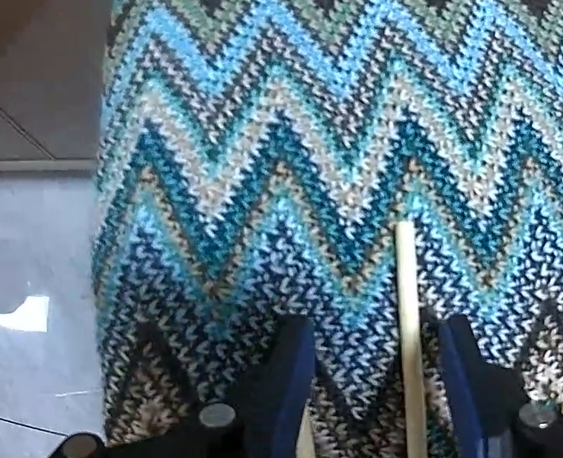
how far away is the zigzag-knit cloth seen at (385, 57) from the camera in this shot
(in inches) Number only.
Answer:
6.1
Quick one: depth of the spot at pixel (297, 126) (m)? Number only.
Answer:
0.148
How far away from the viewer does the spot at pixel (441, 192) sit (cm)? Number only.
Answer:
14.3
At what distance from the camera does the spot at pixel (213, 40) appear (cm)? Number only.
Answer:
15.3
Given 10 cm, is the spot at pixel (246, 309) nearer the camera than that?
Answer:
no
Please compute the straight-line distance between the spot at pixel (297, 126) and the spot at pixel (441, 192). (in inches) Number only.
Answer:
2.0
